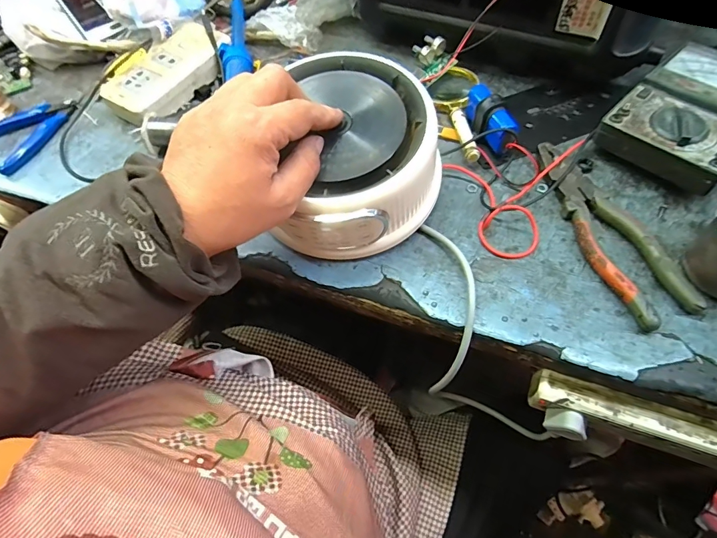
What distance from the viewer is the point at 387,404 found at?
57.5 centimetres

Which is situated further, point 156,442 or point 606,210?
point 606,210

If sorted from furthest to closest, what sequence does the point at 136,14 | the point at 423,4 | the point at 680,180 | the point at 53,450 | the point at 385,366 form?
the point at 385,366, the point at 136,14, the point at 423,4, the point at 680,180, the point at 53,450

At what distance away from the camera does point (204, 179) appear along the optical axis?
264 mm

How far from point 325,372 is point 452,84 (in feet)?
1.341

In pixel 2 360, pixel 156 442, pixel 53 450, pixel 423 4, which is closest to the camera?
pixel 53 450

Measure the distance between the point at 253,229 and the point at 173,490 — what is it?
0.508 feet

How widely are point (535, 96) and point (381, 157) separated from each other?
0.825 feet

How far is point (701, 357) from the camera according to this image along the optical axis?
0.297 meters

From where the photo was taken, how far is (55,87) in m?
0.546

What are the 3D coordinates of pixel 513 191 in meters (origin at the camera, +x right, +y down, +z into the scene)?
(0.148, -0.073, 0.390)

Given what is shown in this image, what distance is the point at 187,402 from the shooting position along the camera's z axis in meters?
0.332

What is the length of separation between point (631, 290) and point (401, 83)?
0.250 metres

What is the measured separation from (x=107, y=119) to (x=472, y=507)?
2.051 feet

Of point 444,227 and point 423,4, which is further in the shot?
point 423,4

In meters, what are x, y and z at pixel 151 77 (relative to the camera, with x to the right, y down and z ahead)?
(-0.231, -0.214, 0.479)

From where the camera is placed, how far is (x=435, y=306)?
0.340 metres

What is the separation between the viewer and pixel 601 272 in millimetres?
332

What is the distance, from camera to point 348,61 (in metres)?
0.366

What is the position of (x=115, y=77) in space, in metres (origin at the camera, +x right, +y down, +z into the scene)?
(-0.271, -0.214, 0.482)

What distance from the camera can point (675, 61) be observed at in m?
0.410

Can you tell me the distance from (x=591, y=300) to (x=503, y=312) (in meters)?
0.072

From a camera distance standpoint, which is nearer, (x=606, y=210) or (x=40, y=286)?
(x=40, y=286)
